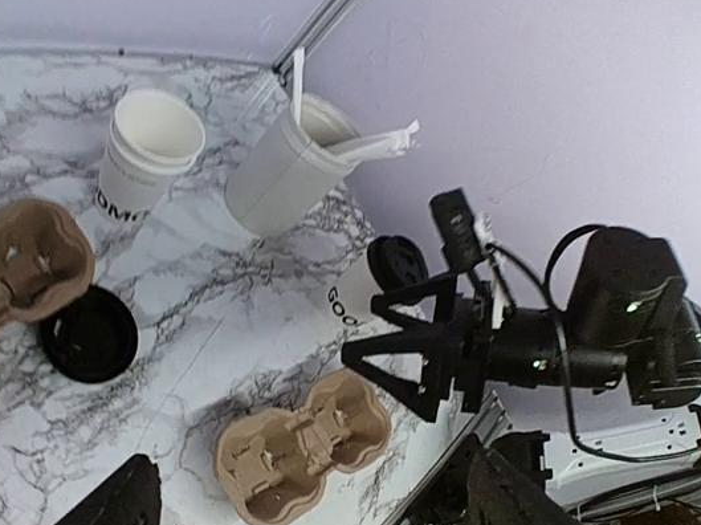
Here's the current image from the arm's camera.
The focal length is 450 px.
Query: How far is the white cup at 158,137 from the end effector fingertips? Report lengths in m. Tell me briefly.
Result: I'd put it at 0.367 m.
Query: left shift needed to align gripper with the black lid at 90,340? True or false?
Result: true
Query: how far is the black lid at 90,340 in front of gripper along the direction its pointing
Report lengths in m. Tell me briefly.
Result: I'd say 0.229 m.
